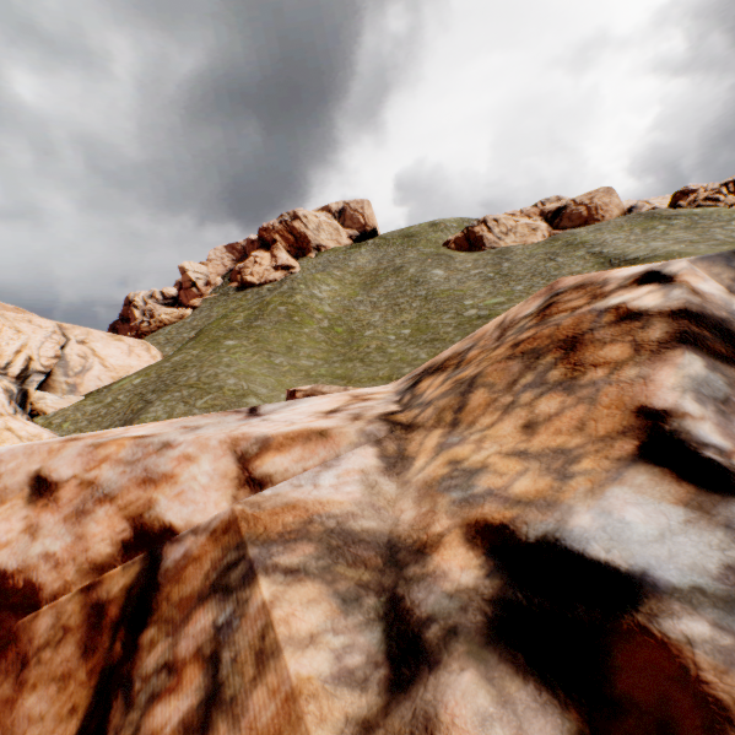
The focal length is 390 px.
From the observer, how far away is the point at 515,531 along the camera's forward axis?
86.2 inches

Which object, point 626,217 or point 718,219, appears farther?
point 626,217

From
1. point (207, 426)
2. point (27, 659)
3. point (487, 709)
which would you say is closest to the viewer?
point (487, 709)

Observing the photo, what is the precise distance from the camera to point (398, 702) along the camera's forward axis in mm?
1760

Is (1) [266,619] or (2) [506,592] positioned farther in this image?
(1) [266,619]

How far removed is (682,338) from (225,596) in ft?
11.6

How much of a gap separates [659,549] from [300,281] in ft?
163

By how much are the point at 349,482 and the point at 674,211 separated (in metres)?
55.4

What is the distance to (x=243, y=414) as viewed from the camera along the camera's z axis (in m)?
4.96

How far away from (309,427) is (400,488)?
1415 mm

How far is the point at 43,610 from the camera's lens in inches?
126

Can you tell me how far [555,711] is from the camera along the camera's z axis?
4.83ft

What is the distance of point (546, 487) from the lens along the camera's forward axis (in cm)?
234

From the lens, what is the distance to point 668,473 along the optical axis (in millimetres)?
1997

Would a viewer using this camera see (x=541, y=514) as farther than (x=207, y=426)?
No

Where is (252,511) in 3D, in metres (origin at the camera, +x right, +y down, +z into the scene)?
(-0.82, 1.02, 2.82)

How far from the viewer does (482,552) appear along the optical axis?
2.19 m

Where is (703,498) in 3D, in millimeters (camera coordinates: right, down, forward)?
(1574, 614, 1821)

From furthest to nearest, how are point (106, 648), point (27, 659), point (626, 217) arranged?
point (626, 217), point (27, 659), point (106, 648)

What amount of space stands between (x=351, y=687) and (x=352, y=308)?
41.3 m

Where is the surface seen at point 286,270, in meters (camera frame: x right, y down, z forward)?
(-15.36, -18.37, 74.44)

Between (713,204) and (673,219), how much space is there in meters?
6.11

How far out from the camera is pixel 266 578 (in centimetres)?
237
